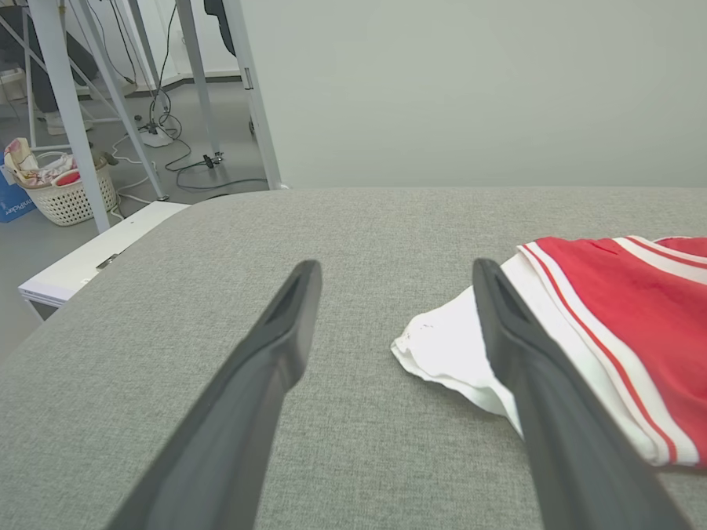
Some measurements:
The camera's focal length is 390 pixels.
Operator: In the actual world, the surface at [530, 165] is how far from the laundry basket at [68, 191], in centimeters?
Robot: 129.4 centimeters
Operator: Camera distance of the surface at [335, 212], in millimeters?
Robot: 397 millimeters.
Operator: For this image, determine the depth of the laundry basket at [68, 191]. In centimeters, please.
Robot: Around 118.9 centimeters.
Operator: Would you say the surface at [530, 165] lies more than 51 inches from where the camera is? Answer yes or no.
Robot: no
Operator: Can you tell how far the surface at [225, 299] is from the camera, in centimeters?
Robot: It's about 30.5 centimeters away.
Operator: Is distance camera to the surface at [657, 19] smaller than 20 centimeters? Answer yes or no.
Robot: no
